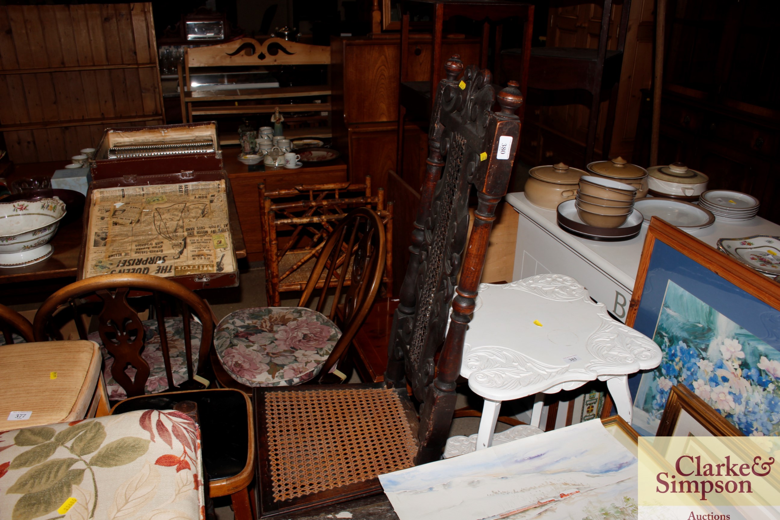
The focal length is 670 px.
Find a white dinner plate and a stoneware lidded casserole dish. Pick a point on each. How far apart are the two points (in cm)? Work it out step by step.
White dinner plate: pixel (675, 212), depth ≈ 198.7 cm
Stoneware lidded casserole dish: pixel (677, 181), depth ≈ 206.5 cm
Difference across the image ≈ 10.7 cm
Depth difference = 206.5 − 198.7 = 7.8 cm
Straight-line distance = √(difference across the image² + depth difference²) = √(10.7² + 7.8²) = 13.2 cm
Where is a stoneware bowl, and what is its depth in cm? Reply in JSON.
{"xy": [606, 189], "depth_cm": 189.1}
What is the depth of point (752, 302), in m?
1.400
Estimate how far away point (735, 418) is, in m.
1.454
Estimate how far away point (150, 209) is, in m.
2.255
